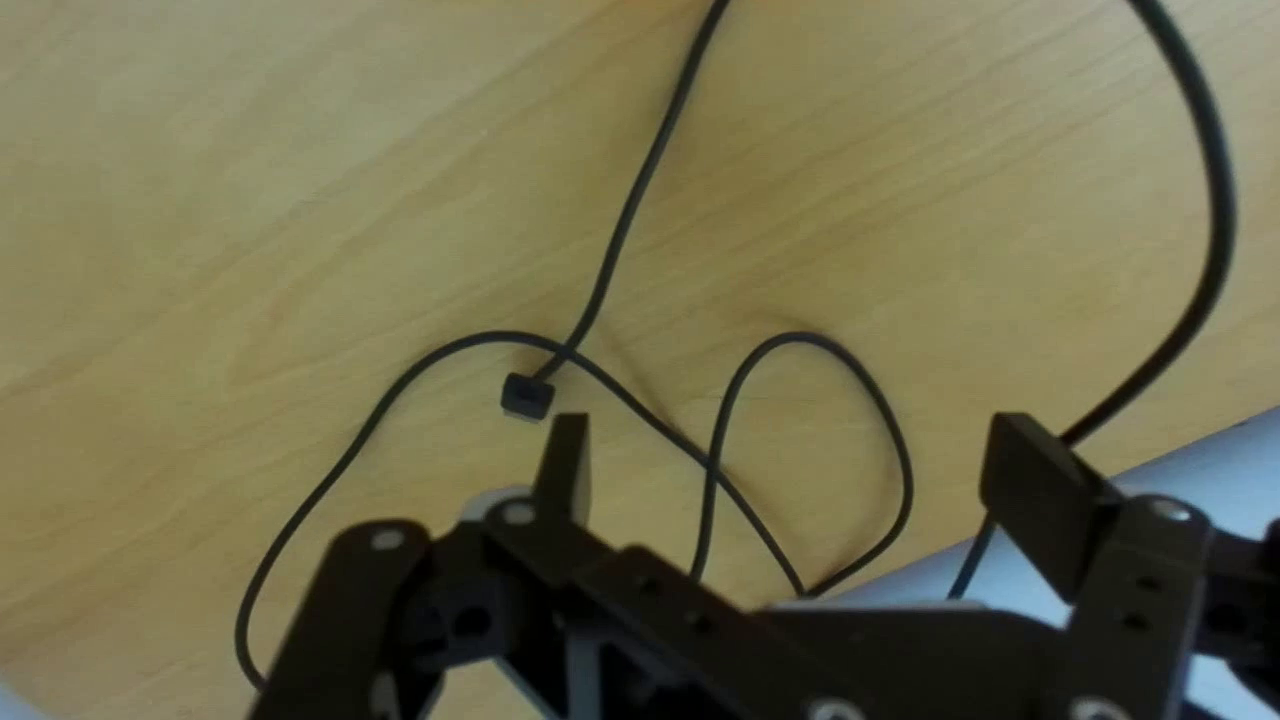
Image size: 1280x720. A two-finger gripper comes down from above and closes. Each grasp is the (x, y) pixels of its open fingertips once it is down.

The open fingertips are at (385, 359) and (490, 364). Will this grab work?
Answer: No

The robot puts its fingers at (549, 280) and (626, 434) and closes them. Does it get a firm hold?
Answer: No

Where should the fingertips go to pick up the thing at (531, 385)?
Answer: [[521, 433], [536, 340]]

